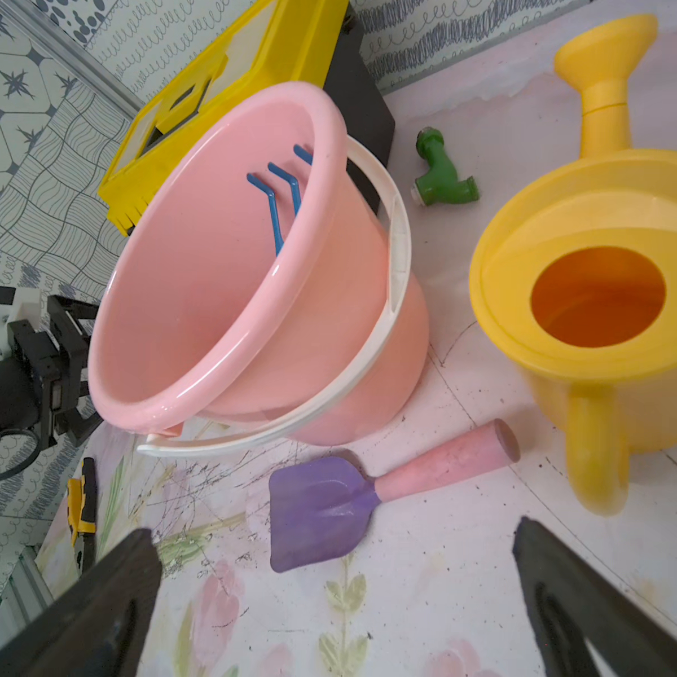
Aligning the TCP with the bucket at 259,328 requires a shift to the left.
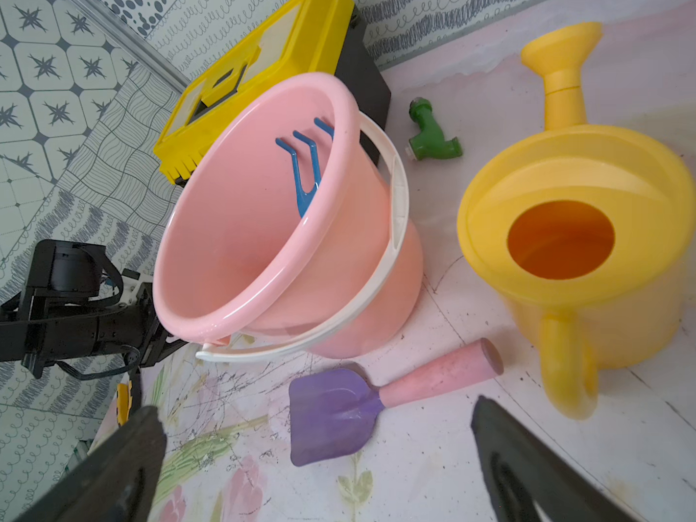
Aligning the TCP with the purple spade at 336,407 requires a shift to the right.
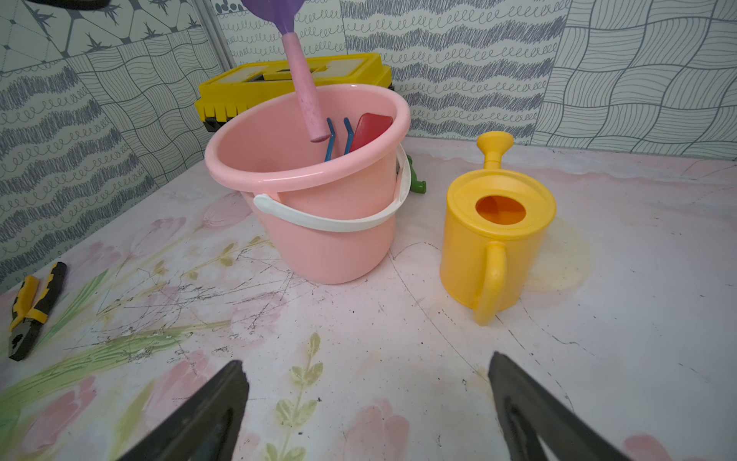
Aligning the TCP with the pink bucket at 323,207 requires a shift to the left.
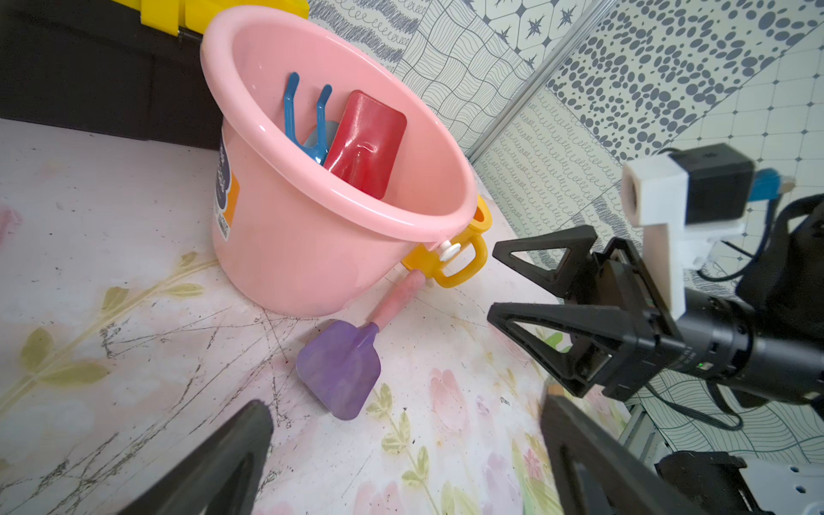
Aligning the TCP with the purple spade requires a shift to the left.
